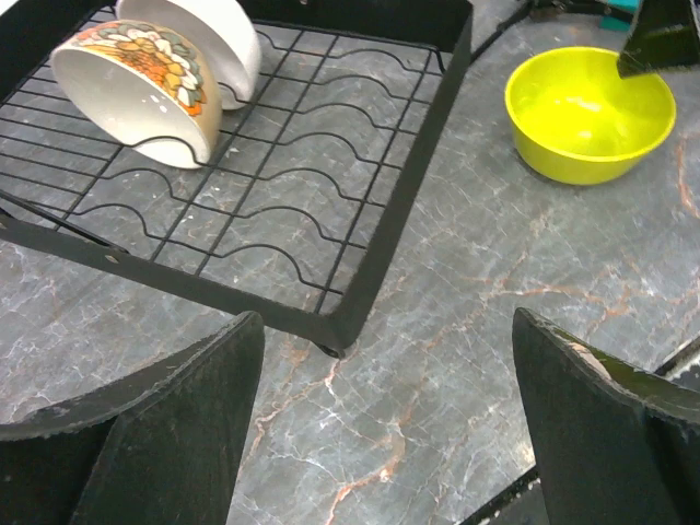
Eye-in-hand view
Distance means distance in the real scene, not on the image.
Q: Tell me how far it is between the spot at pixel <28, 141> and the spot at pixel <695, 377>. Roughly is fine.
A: 54 cm
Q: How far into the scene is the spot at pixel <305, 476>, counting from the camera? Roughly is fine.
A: 27 cm
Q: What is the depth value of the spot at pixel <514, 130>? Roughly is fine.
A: 32 cm
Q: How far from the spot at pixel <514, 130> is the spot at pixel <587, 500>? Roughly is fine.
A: 28 cm
